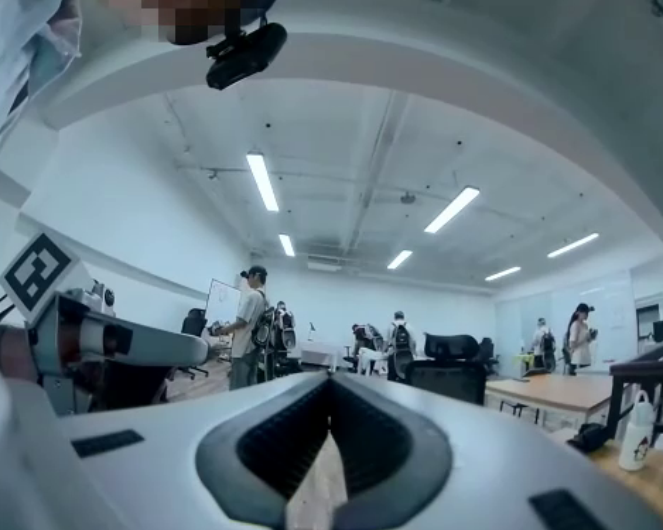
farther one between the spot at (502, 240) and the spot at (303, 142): The spot at (502, 240)
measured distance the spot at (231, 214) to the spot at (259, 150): 181 cm
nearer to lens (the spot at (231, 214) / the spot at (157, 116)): The spot at (157, 116)
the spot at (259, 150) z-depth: 279 cm
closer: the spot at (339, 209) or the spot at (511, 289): The spot at (339, 209)
